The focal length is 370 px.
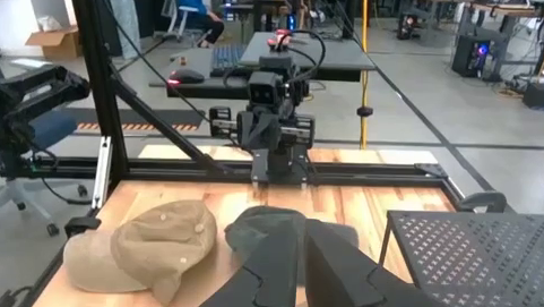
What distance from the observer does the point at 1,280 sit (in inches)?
63.55

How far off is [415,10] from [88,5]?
246.88 inches

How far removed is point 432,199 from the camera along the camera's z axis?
2.551 ft

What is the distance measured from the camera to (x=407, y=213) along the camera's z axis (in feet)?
1.639

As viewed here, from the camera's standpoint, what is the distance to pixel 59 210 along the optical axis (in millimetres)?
2092

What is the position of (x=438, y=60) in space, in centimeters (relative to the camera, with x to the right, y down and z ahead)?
(251.3, -139.7, 564.1)

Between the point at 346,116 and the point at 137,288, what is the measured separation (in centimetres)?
324.1

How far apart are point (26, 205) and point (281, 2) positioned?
2874 mm

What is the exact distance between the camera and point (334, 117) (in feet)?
11.662

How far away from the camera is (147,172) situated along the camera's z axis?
0.828m

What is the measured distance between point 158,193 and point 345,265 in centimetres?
74.9

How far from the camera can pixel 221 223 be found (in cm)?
68.9

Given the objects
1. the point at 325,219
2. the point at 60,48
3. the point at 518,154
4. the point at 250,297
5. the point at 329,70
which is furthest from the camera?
the point at 60,48

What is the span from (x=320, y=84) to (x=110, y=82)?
3.912 metres

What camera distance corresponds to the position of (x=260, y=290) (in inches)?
2.47

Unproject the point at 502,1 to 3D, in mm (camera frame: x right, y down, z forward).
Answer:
(3007, -1971, 4895)

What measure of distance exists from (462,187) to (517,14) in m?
3.251

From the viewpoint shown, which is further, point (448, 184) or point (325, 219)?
point (448, 184)

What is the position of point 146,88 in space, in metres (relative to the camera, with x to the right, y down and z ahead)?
(-1.387, -0.708, 4.055)

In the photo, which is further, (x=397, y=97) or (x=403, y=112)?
(x=397, y=97)

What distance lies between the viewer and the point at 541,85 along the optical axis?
3867mm

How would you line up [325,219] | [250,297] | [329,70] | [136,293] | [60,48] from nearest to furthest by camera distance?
1. [250,297]
2. [136,293]
3. [325,219]
4. [329,70]
5. [60,48]

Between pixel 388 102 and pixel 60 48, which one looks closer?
pixel 388 102
